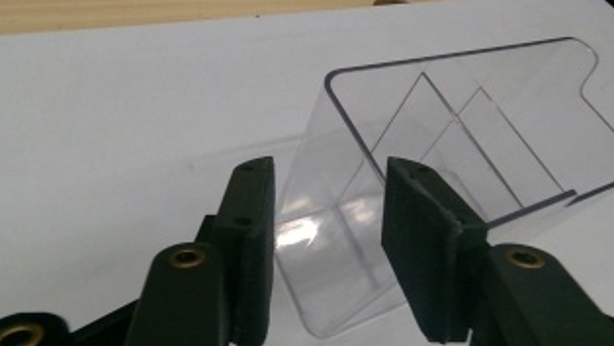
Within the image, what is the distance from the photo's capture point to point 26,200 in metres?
0.189

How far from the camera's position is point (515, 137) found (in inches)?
8.02

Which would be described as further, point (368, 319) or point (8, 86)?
point (8, 86)

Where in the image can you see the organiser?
[474,122]

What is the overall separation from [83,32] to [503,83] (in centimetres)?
23.3

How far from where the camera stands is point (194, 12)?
1.038 feet

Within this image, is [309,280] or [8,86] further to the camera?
[8,86]

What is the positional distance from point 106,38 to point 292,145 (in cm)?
13.0

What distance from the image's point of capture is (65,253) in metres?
0.180

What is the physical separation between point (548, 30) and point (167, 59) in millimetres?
335

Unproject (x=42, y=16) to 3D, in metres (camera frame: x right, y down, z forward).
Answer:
(-0.174, -0.102, 0.278)

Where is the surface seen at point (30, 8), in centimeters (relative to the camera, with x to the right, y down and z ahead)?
(-18.2, -10.8, 27.9)

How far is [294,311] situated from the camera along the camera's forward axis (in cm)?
19.0

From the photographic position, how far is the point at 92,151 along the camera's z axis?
21.1 cm

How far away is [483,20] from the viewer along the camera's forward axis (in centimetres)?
36.8

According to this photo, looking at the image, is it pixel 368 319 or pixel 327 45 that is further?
pixel 327 45

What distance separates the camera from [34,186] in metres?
0.194

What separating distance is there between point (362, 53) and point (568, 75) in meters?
0.145
